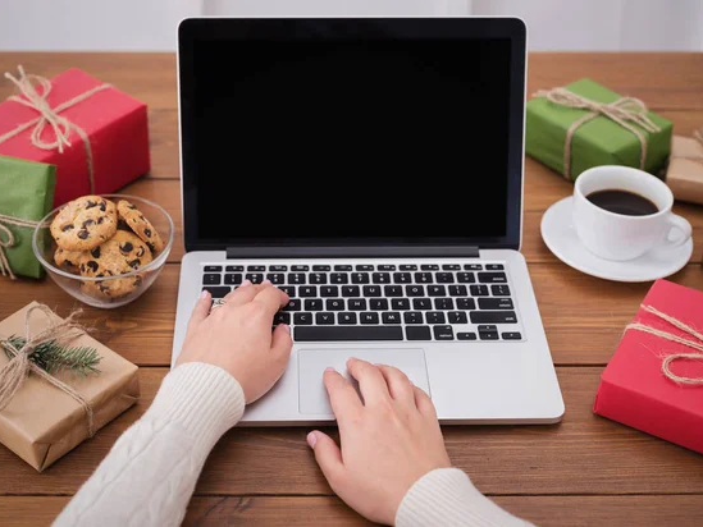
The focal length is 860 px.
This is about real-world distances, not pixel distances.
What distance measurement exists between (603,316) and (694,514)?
28 cm

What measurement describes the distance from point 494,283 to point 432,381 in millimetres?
173

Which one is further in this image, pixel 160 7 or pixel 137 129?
pixel 160 7

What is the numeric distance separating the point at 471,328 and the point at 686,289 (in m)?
0.24

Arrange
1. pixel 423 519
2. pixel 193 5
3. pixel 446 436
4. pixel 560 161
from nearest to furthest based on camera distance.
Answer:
pixel 423 519
pixel 446 436
pixel 560 161
pixel 193 5

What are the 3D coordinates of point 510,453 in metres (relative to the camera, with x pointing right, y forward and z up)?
(0.16, 0.84, -0.19)

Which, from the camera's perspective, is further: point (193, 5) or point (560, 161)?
point (193, 5)

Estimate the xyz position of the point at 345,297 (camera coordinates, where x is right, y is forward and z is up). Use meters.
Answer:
(-0.01, 0.99, -0.04)

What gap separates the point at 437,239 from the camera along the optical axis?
1.05m

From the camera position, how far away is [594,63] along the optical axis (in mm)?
1469

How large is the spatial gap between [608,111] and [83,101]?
28.3 inches

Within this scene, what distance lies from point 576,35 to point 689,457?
1.60 m

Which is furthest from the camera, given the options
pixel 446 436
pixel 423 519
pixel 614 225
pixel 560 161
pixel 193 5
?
pixel 193 5

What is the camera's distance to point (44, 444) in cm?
78

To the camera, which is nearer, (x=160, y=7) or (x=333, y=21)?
(x=333, y=21)

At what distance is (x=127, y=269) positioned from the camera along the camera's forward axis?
962 mm

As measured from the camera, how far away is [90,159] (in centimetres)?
110

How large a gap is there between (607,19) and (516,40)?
1325mm

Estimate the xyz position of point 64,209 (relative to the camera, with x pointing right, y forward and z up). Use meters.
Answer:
(-0.32, 0.97, 0.06)

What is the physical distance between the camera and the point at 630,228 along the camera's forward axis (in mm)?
1020

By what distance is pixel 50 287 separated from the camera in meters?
1.03

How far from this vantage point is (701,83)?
55.9 inches

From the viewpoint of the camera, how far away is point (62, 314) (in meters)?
0.99
